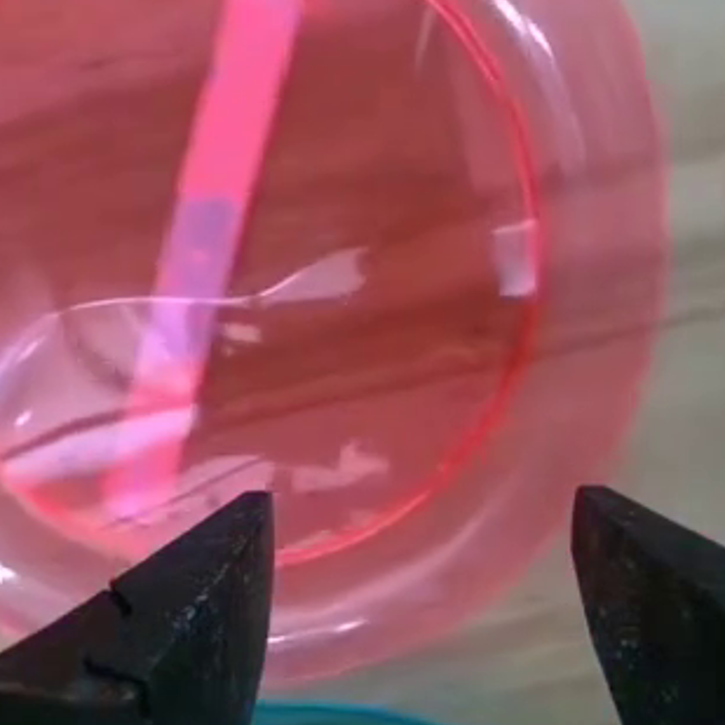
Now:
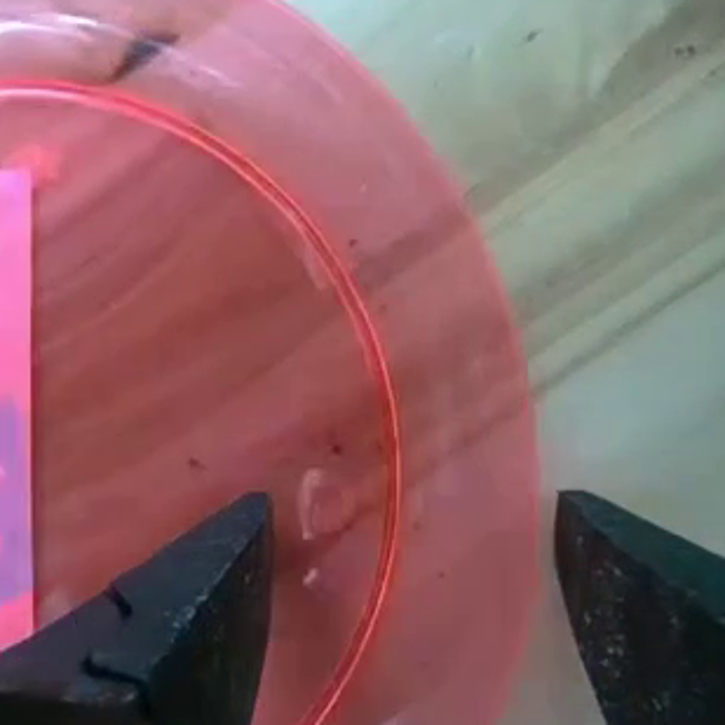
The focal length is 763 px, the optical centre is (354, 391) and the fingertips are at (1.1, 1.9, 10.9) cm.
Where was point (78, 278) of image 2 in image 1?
[310, 96]
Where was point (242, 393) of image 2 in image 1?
[413, 252]
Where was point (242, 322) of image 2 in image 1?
[430, 191]
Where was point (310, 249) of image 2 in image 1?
[511, 147]
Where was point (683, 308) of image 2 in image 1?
out of view
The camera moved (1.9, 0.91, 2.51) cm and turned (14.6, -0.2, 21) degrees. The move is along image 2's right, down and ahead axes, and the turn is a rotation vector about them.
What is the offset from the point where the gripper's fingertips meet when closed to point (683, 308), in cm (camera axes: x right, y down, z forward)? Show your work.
Same point in image 1: out of view, so can't triangulate
Depth by eye ~ 11.4 cm
Right of the camera = (x - centre x) * depth / focal length = (683 - 354) * 11.4 / 763 = 4.9 cm
Down from the camera = (y - centre y) * depth / focal length = (308 - 391) * 11.4 / 763 = -1.2 cm
From the fingertips = (right, down, depth) - fingertips = (4.9, -1.2, 11.4) - (1.1, 1.9, 10.9) = (3.8, -3.1, 0.5) cm
Between the fingers? no
